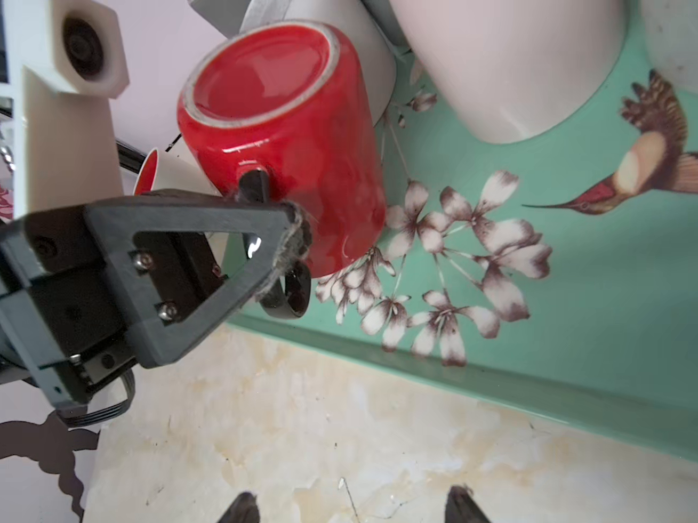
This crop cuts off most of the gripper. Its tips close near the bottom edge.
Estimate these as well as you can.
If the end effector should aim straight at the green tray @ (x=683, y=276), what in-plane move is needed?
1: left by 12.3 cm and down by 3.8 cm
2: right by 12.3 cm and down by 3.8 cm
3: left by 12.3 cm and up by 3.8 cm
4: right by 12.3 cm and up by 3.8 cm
4
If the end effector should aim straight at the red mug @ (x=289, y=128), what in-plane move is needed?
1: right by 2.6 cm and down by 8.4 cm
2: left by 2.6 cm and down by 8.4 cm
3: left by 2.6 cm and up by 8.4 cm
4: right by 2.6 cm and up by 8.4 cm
3
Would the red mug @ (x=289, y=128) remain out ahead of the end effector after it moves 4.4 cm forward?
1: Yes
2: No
1
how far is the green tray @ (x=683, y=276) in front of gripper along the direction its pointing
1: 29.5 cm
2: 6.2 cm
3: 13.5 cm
2
